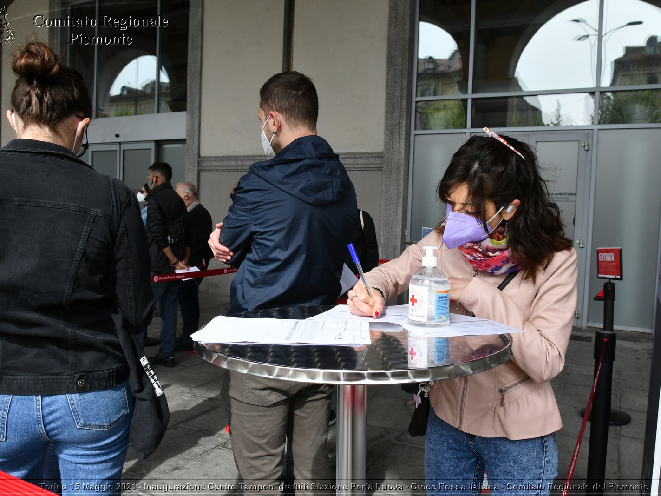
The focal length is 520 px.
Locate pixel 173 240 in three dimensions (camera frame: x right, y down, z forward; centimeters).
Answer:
(-161, -8, 531)

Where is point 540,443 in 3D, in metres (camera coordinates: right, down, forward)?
(0.62, 0.58, 1.51)

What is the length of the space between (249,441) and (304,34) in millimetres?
7443

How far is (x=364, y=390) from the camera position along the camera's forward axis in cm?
141

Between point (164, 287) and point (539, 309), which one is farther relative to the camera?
point (164, 287)

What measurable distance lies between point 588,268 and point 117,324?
21.2 ft

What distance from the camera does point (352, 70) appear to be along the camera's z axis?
7.76 meters

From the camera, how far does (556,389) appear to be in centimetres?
448

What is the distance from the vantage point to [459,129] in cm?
740

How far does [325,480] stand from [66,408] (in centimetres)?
108

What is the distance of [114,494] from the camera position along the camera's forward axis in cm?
164

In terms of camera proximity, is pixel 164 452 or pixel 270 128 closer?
pixel 270 128

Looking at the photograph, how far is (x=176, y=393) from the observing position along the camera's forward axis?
4.32 m

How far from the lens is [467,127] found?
24.3ft

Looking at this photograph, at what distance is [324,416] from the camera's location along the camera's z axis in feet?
6.85

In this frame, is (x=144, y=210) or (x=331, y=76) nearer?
(x=144, y=210)

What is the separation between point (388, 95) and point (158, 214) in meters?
3.92

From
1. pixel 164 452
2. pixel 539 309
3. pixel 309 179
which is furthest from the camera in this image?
pixel 164 452

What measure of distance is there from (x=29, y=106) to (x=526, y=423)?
1733 mm

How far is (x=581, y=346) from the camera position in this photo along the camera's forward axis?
598 centimetres

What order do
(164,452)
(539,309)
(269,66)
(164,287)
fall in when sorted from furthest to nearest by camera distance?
(269,66) → (164,287) → (164,452) → (539,309)

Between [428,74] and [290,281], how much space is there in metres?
6.48

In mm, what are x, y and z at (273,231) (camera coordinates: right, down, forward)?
(-215, -62, 1973)
